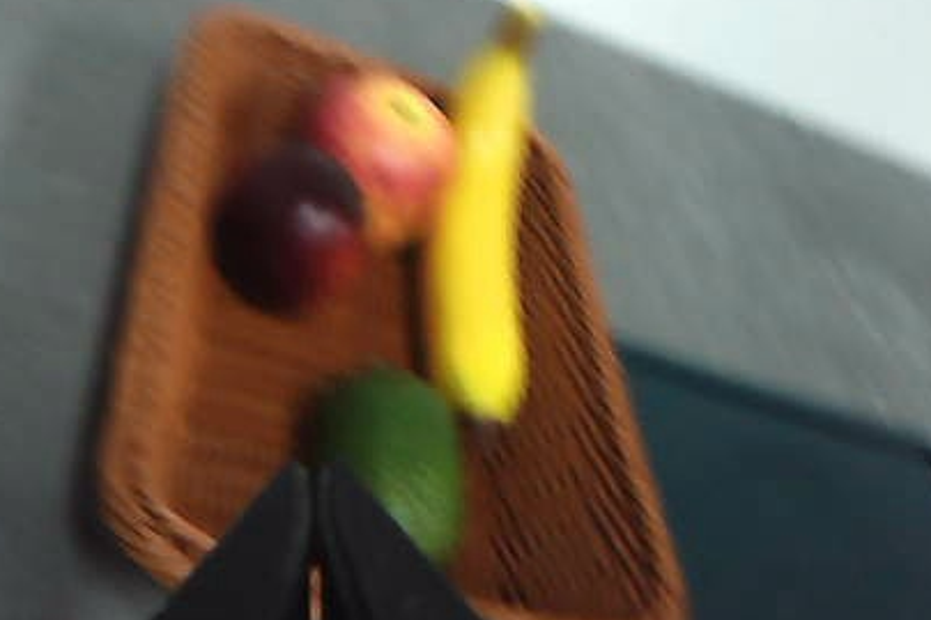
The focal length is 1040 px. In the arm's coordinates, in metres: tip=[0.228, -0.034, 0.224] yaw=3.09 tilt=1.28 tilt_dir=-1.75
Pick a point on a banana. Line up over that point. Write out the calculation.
Banana: at (476, 242)
Going straight down, the gripper lands: below the picture
Error right in the picture ≈ 0.135 m
Error up in the picture ≈ 0.276 m
Picture right, in the arm's axes = (cos(yaw), sin(yaw)) = (cos(3.09), sin(3.09)) = (-0.999, 0.052)
Picture up, in the arm's axes = (-sin(yaw), cos(yaw)) = (-0.052, -0.999)
Move = error right × picture right + error up × picture up = 0.135 × (-0.999, 0.052) + 0.276 × (-0.052, -0.999) = (-0.149, -0.269) m
Goal = tip + move = (0.228, -0.034) + (-0.149, -0.269) = (0.079, -0.303) m
Length of the move = √((-0.149)² + (-0.269)²) = 0.308 m
Lined up before moving (within 0.02 m)? 0.308 ≥ 0.02, so no
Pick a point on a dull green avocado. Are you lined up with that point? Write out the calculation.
Dull green avocado: at (394, 453)
Going straight down, the gripper lands: below the picture
Error right in the picture ≈ 0.085 m
Error up in the picture ≈ 0.140 m
Picture right, in the arm's axes = (cos(yaw), sin(yaw)) = (cos(3.09), sin(3.09)) = (-0.999, 0.052)
Picture up, in the arm's axes = (-sin(yaw), cos(yaw)) = (-0.052, -0.999)
Move = error right × picture right + error up × picture up = 0.085 × (-0.999, 0.052) + 0.140 × (-0.052, -0.999) = (-0.092, -0.135) m
Goal = tip + move = (0.228, -0.034) + (-0.092, -0.135) = (0.136, -0.169) m
Length of the move = √((-0.092)² + (-0.135)²) = 0.163 m
Lined up (within 0.02 m)? 0.163 ≥ 0.02, so no
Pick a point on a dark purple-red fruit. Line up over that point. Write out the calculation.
Dark purple-red fruit: at (288, 226)
Going straight down, the gripper lands: below the picture
Error right in the picture ≈ 0.045 m
Error up in the picture ≈ 0.235 m
Picture right, in the arm's axes = (cos(yaw), sin(yaw)) = (cos(3.09), sin(3.09)) = (-0.999, 0.052)
Picture up, in the arm's axes = (-sin(yaw), cos(yaw)) = (-0.052, -0.999)
Move = error right × picture right + error up × picture up = 0.045 × (-0.999, 0.052) + 0.235 × (-0.052, -0.999) = (-0.057, -0.232) m
Goal = tip + move = (0.228, -0.034) + (-0.057, -0.232) = (0.171, -0.266) m
Length of the move = √((-0.057)² + (-0.232)²) = 0.239 m
Lined up before moving (within 0.02 m)? 0.239 ≥ 0.02, so no
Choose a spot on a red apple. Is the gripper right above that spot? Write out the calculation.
Red apple: at (380, 145)
Going straight down, the gripper lands: below the picture
Error right in the picture ≈ 0.079 m
Error up in the picture ≈ 0.287 m
Picture right, in the arm's axes = (cos(yaw), sin(yaw)) = (cos(3.09), sin(3.09)) = (-0.999, 0.052)
Picture up, in the arm's axes = (-sin(yaw), cos(yaw)) = (-0.052, -0.999)
Move = error right × picture right + error up × picture up = 0.079 × (-0.999, 0.052) + 0.287 × (-0.052, -0.999) = (-0.094, -0.283) m
Goal = tip + move = (0.228, -0.034) + (-0.094, -0.283) = (0.134, -0.317) m
Length of the move = √((-0.094)² + (-0.283)²) = 0.298 m
Lined up (within 0.02 m)? 0.298 ≥ 0.02, so no
